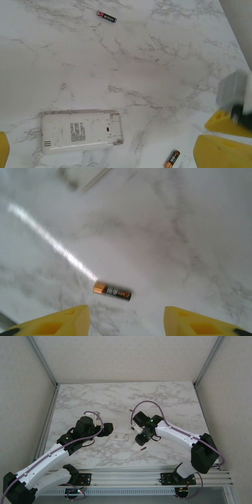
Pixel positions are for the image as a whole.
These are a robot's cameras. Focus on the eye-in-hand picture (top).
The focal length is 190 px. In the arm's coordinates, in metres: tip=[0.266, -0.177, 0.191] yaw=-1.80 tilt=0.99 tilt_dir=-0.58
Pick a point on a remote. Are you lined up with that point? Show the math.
Remote: pixel (79, 132)
Spot straight below the gripper: (38, 152)
Gap right in the picture ≈ 0.050 m
Gap up in the picture ≈ 0.028 m
Picture right, in the arm's axes = (cos(yaw), sin(yaw)) = (cos(-1.80), sin(-1.80)) = (-0.227, -0.974)
Picture up, in the arm's axes = (-sin(yaw), cos(yaw)) = (0.974, -0.227)
Move = gap right × picture right + gap up × picture up = 0.050 × (-0.227, -0.974) + 0.028 × (0.974, -0.227) = (0.016, -0.055) m
Target = tip + move = (0.266, -0.177) + (0.016, -0.055) = (0.282, -0.232) m
Length of the move = √(0.016² + (-0.055)²) = 0.057 m
Lined up (within 0.02 m)? 0.057 ≥ 0.02, so no
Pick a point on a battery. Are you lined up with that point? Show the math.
Battery: pixel (106, 16)
Spot straight below the gripper: (38, 152)
Gap right in the picture ≈ 0.095 m
Gap up in the picture ≈ 0.256 m
Picture right, in the arm's axes = (cos(yaw), sin(yaw)) = (cos(-1.80), sin(-1.80)) = (-0.227, -0.974)
Picture up, in the arm's axes = (-sin(yaw), cos(yaw)) = (0.974, -0.227)
Move = gap right × picture right + gap up × picture up = 0.095 × (-0.227, -0.974) + 0.256 × (0.974, -0.227) = (0.228, -0.151) m
Target = tip + move = (0.266, -0.177) + (0.228, -0.151) = (0.494, -0.328) m
Length of the move = √(0.228² + (-0.151)²) = 0.273 m
Lined up (within 0.02 m)? 0.273 ≥ 0.02, so no
